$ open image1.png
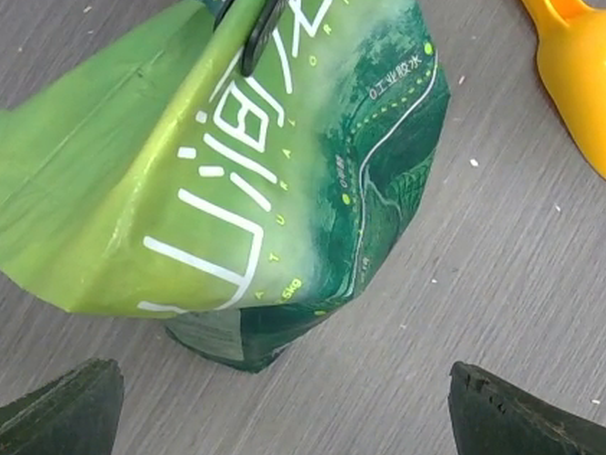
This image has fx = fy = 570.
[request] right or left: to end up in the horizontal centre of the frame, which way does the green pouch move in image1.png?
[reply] Right.
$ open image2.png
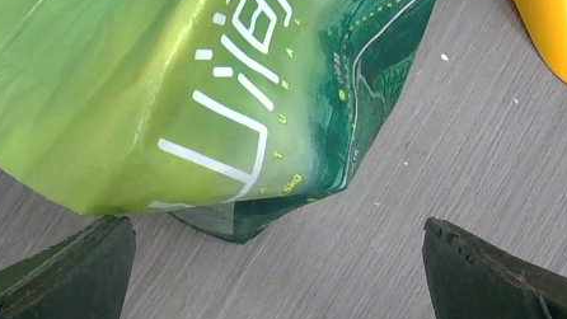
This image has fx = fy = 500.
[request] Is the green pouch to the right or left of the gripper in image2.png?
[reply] Left.
